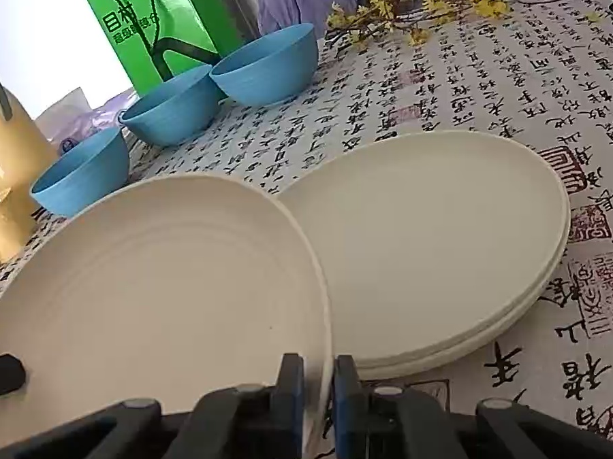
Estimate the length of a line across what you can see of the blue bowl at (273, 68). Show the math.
Actual size ≈ 12.7 cm
Edge pixels: (221, 89), (317, 52)
Size in pixels = sqrt((317 - 221)^2 + (89 - 52)^2) = 103 px
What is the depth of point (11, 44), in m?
2.930
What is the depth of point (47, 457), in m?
0.069
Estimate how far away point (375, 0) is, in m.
0.630
